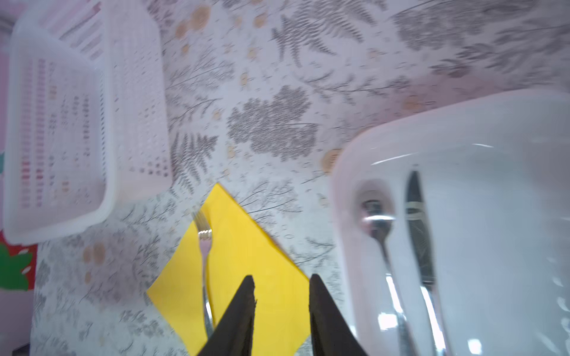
> If a photographer sorted just the knife at pixel 416,217 and the fork at pixel 204,230 into near and far layers, would the knife at pixel 416,217 go in the foreground or the background?
A. the background
B. the foreground
B
> Hand placement for shoving the knife at pixel 416,217 toward the gripper: left or right side of it, from the camera's view?
A. left
B. right
B
> If the fork at pixel 204,230 is to end up where the knife at pixel 416,217 is now, must it go left or right in the camera view?
A. right
B. left
A
